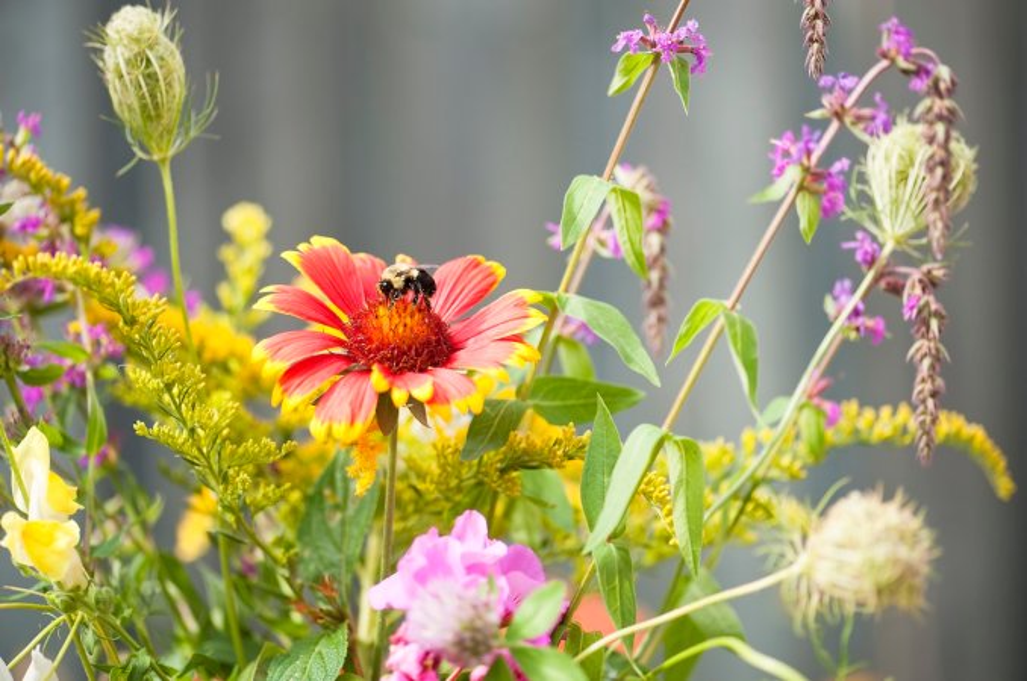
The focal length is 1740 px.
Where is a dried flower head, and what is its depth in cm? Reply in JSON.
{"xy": [861, 559], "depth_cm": 38.2}
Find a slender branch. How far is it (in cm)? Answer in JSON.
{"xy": [692, 609], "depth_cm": 39.9}
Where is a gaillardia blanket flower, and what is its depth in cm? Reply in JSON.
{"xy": [391, 336], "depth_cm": 42.0}
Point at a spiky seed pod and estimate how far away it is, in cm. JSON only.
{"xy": [926, 356], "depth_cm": 42.6}
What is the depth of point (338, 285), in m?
0.441
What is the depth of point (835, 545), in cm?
38.7
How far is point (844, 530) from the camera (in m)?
0.388
